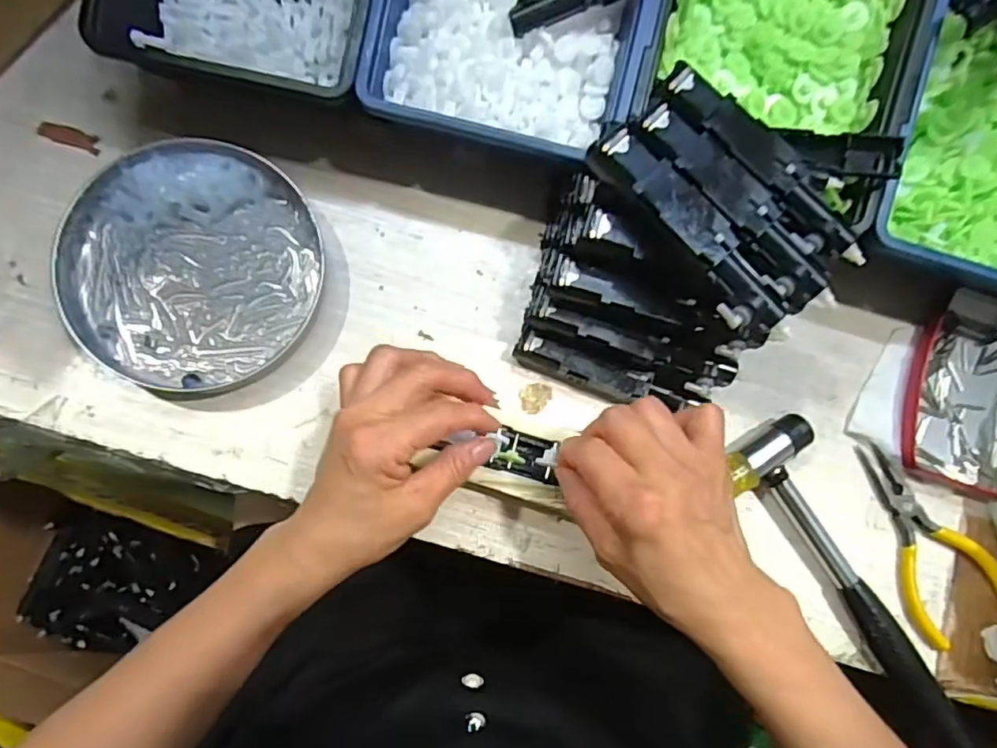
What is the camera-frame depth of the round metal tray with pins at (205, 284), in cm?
34.7
